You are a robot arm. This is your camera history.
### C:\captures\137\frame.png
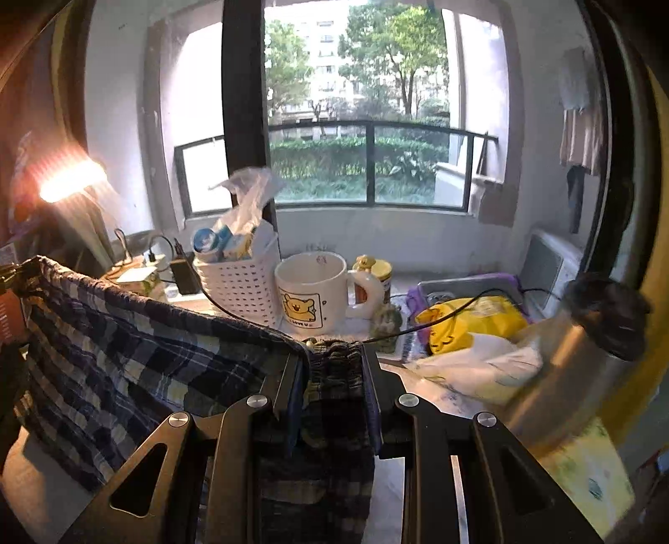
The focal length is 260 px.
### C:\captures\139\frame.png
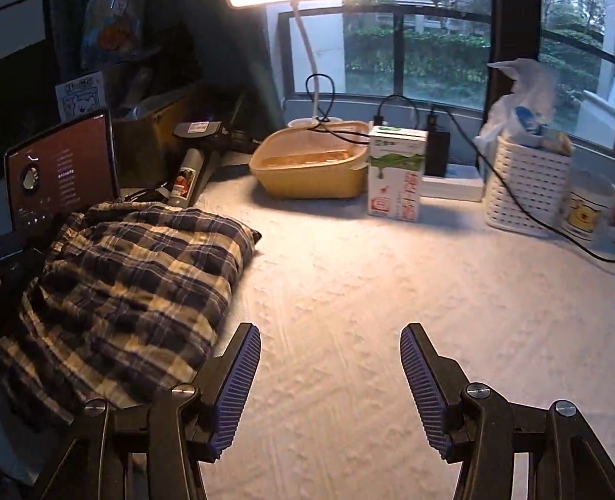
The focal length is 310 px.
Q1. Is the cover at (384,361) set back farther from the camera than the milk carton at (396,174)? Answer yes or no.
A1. No

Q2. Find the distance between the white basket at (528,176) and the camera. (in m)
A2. 0.28 m

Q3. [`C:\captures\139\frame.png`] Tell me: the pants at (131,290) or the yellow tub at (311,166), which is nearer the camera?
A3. The pants

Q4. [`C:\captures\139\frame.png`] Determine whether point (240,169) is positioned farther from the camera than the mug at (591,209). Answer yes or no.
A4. Yes

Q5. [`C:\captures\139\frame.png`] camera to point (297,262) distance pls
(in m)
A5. 0.33 m

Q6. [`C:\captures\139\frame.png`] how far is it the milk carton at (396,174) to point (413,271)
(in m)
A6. 0.12 m

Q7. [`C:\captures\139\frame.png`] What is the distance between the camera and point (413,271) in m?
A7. 0.30 m

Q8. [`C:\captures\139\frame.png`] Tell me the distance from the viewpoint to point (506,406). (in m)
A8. 0.06 m

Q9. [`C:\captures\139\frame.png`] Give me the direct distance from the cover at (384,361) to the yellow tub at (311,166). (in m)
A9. 0.24 m

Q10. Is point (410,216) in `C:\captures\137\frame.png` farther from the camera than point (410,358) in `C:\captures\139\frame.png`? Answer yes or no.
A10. Yes

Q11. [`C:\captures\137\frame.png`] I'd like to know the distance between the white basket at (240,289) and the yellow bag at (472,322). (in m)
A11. 0.27 m

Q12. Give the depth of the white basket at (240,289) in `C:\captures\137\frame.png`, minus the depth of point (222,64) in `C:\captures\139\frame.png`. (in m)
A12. -0.10 m

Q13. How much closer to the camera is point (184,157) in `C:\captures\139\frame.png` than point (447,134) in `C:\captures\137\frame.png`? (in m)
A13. 1.15 m

